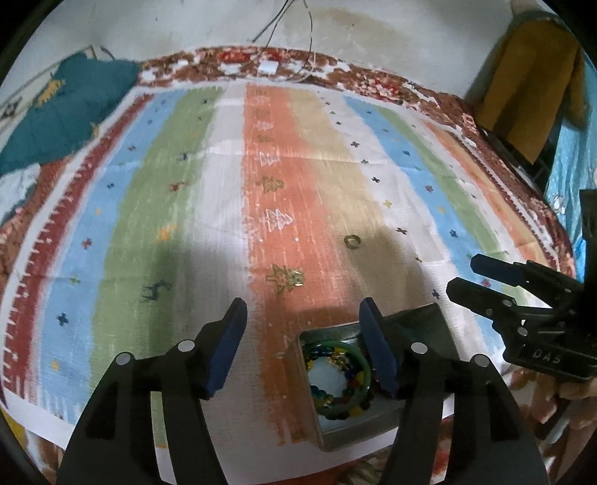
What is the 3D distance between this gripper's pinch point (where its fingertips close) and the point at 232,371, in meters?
0.11

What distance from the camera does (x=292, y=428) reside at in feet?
0.52

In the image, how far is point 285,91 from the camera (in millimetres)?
568

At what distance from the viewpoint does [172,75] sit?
0.55 metres

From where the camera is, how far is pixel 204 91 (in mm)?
503

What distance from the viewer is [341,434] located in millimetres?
154

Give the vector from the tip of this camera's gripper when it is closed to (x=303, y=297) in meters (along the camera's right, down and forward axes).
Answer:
(0.001, 0.020, 0.112)

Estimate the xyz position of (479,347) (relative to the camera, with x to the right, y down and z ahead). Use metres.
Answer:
(0.250, 0.144, 0.230)

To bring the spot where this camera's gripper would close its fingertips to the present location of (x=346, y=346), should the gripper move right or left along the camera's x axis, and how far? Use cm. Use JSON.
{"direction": "right", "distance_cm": 4.3}

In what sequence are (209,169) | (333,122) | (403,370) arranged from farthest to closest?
(333,122)
(209,169)
(403,370)

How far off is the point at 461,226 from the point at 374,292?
284 millimetres

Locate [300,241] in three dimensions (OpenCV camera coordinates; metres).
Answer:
(-0.003, -0.007, 0.283)

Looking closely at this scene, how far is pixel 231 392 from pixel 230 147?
14.55 inches

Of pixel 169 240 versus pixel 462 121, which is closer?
pixel 169 240

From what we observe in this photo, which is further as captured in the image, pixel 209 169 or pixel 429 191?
pixel 429 191

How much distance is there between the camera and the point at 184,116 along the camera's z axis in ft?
1.35

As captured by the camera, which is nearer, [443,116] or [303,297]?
[303,297]

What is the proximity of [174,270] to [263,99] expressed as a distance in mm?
511

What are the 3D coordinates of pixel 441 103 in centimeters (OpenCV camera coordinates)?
(71.2, -73.3, 84.8)

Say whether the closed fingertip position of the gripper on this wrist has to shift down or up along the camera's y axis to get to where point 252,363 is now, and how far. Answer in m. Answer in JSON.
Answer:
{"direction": "down", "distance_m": 0.074}

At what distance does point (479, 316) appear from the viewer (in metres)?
0.26

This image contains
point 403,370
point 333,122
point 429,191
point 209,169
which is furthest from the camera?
point 333,122

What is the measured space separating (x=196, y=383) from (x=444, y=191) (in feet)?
1.81

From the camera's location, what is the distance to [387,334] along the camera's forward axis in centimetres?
8.5

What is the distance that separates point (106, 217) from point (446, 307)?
0.49 m

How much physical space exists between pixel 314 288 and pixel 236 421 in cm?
16.2

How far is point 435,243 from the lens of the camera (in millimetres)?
328
